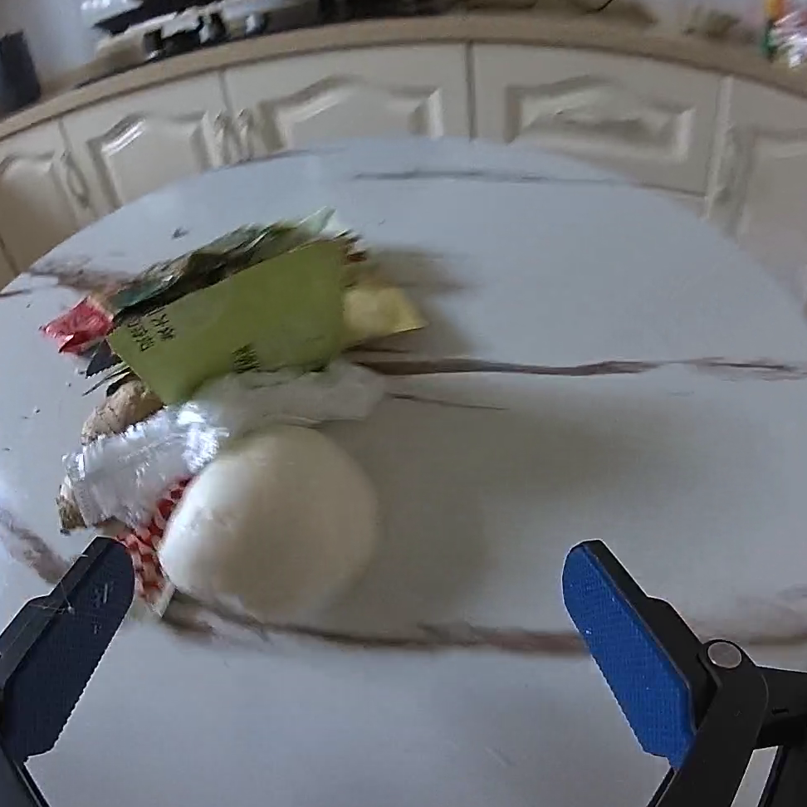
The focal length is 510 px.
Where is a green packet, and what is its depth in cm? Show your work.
Pixel: (274, 315)
Edges: (138, 377), (342, 292)
Apparent size = √((342 − 138)² + (377 − 292)²) = 221 px
True size ≈ 7.5 cm
Depth = focal length × true size ÷ apparent size = 510 × 7.5 ÷ 221 = 17.3 cm
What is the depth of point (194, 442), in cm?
15.7
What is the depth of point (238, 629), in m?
0.146
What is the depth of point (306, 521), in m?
0.152
